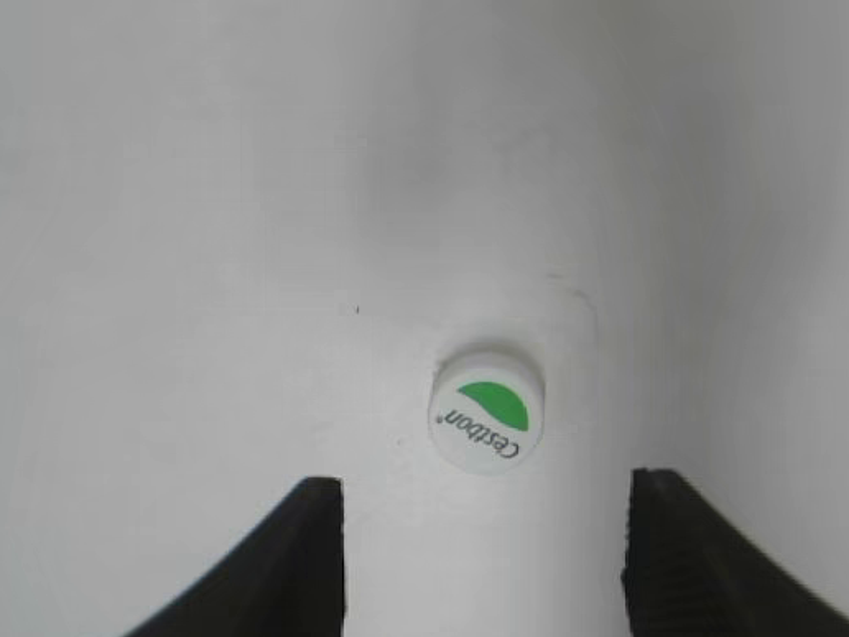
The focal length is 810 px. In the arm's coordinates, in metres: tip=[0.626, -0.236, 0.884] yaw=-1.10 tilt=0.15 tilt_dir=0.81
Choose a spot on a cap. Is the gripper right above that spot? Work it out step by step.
Cap: pixel (487, 415)
Where the gripper would land: (498, 374)
Gap right in the image ≈ -0.002 m
Gap up in the image ≈ -0.011 m
Image right, in the arm's axes = (cos(yaw), sin(yaw)) = (cos(-1.10), sin(-1.10)) = (0.454, -0.891)
Image up, in the arm's axes = (-sin(yaw), cos(yaw)) = (0.891, 0.454)
Move = gap right × image right + gap up × image up = -0.002 × (0.454, -0.891) + (-0.011) × (0.891, 0.454) = (-0.011, -0.003) m
New position = tip + move = (0.626, -0.236) + (-0.011, -0.003) = (0.615, -0.239) m
Length of the move = √((-0.011)² + (-0.003)²) = 0.011 m
Lined up (within 0.02 m)? 0.011 < 0.02, so yes
